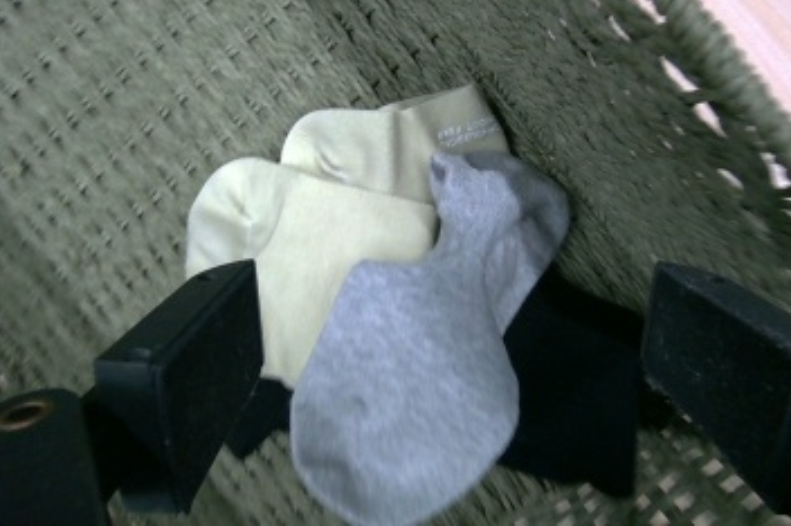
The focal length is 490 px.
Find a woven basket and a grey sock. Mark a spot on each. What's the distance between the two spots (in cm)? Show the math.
Woven basket: pixel (111, 88), depth ≈ 21.8 cm
Grey sock: pixel (405, 392), depth ≈ 16.0 cm
Gap in the image plane ≈ 17.9 cm
Depth gap = 21.8 − 16.0 = 5.8 cm
Straight-line distance = √(gap in the image plane² + depth gap²) = √(17.9² + 5.8²) = 18.8 cm
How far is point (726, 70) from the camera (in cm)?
9.1
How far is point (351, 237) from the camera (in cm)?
18.2
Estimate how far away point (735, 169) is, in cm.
10.6
